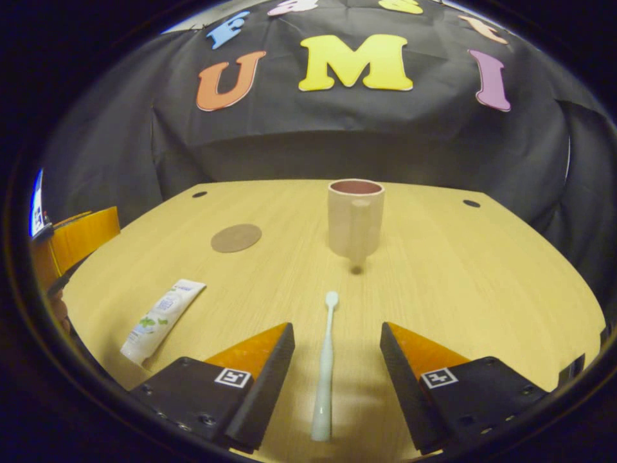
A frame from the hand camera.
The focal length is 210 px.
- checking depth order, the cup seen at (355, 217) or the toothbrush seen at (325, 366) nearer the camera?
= toothbrush
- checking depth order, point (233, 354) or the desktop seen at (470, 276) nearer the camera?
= point (233, 354)
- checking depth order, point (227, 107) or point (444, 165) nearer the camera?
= point (444, 165)
